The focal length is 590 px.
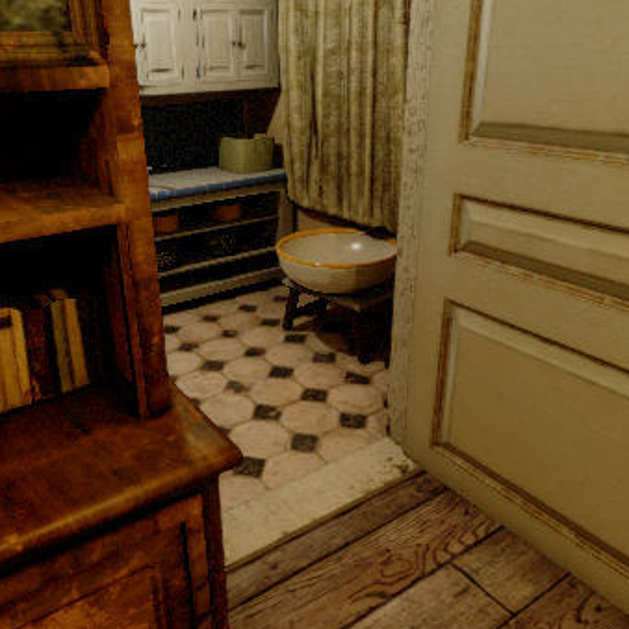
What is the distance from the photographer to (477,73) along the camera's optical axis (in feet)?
5.84

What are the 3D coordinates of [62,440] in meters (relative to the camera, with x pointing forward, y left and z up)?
(1.00, 0.44, -0.22)

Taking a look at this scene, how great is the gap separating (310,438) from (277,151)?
2328mm

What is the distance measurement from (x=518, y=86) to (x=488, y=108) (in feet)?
0.36

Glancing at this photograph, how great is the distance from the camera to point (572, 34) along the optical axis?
1.52 metres

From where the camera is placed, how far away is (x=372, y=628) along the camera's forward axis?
179 cm

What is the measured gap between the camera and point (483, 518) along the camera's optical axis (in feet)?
7.26

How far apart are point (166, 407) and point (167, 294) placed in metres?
2.82

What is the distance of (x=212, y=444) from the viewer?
3.27 ft

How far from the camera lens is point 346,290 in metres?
3.14

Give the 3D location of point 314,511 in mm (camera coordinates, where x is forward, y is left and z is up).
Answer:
(2175, 11, -706)

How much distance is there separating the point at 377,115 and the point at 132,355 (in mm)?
2546

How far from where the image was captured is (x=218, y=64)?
3.59 meters

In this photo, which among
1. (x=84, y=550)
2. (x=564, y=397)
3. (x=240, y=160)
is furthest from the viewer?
(x=240, y=160)

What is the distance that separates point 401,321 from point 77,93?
1.61 metres

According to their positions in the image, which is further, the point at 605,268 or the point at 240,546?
the point at 240,546

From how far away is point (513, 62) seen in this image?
167cm

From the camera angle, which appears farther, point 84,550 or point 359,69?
point 359,69

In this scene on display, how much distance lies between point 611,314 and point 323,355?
1862mm

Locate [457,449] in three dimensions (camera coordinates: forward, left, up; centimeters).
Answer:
(223, -51, -49)

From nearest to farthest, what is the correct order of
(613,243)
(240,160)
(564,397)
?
(613,243) → (564,397) → (240,160)

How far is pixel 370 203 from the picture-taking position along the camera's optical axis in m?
3.39

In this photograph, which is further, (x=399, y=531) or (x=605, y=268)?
(x=399, y=531)
